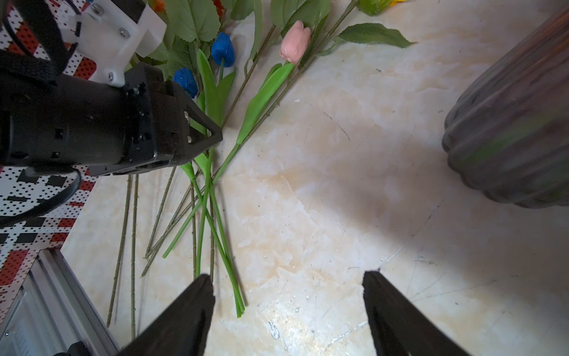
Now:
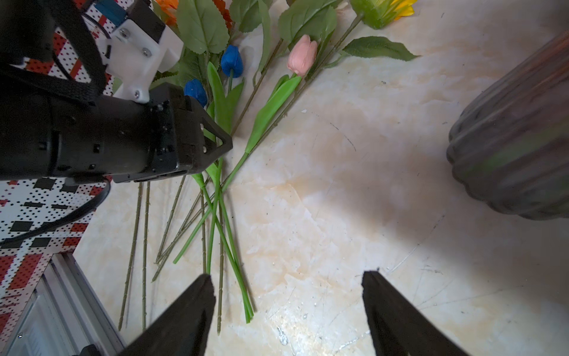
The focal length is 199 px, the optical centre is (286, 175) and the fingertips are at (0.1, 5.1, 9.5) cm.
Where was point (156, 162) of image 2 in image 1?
[133, 152]
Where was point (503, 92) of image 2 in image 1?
[499, 75]
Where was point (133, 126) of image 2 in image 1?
[105, 111]
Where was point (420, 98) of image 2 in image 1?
[415, 86]
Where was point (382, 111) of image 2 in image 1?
[376, 100]
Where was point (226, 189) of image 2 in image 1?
[217, 181]
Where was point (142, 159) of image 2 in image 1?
[117, 148]
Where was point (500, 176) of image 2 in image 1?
[496, 163]
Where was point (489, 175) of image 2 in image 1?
[485, 163]
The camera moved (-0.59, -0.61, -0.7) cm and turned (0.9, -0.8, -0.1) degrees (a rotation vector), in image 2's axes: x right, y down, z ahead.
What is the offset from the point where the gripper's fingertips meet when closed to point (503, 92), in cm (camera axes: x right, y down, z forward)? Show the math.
In image 1: (499, 75)
Lens distortion: small
Without the rotation = (499, 75) rotated by (-0.9, 0.8, 0.1) degrees = (504, 78)
Disparity in y = 78 - 92 = -14 px
Pixels from centre = 78 - 175 = -97 px
Depth = (focal length · move down - pixels from centre · move ahead) / disparity = (199 · (-0.61) - (-97) · (-0.7)) / (-14) = (-121.39 - 67.9) / (-14) = -189.29 / (-14) = 13.5 cm
Right of the camera ≈ 14.8 cm
Down from the camera ≈ -5.2 cm
From the fingertips = (right, down, depth) - fingertips = (14.8, -5.2, 13.5) - (0.1, 5.1, 9.5) = (14.7, -10.3, 4.0) cm
Between the fingers? no
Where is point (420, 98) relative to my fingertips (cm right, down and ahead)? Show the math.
In image 1: (415, 86)
Lens distortion: small
Without the rotation = (415, 86) rotated by (-0.9, 0.8, 0.1) degrees = (418, 89)
Disparity in y = 89 - 98 = -9 px, too small to triangulate
Estimated depth ≈ 21.9 cm
Right of the camera ≈ 14.7 cm
Down from the camera ≈ -7.8 cm
From the fingertips = (right, down, depth) - fingertips = (14.7, -7.8, 21.9) - (0.1, 5.1, 9.5) = (14.6, -12.9, 12.4) cm
Between the fingers? no
